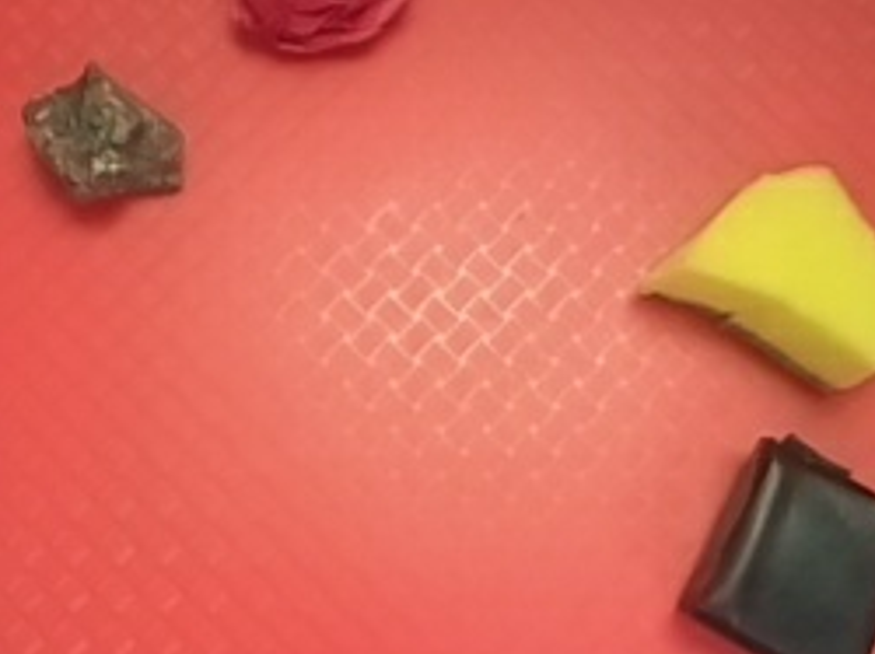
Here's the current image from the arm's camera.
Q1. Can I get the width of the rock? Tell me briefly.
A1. Looks like 30 mm.

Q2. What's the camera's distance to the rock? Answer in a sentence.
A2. It's 269 mm away.

